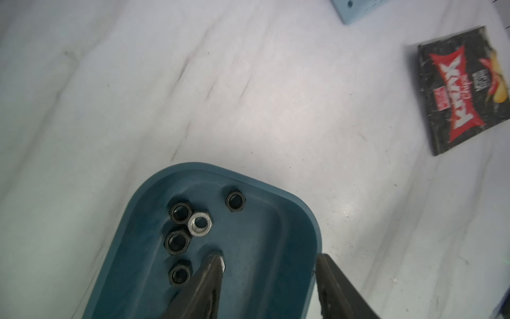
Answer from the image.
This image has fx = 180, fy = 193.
sideways move needed to align with the black nuts at 177,242? Report lengths in inches.
Answer: left by 3.5 inches
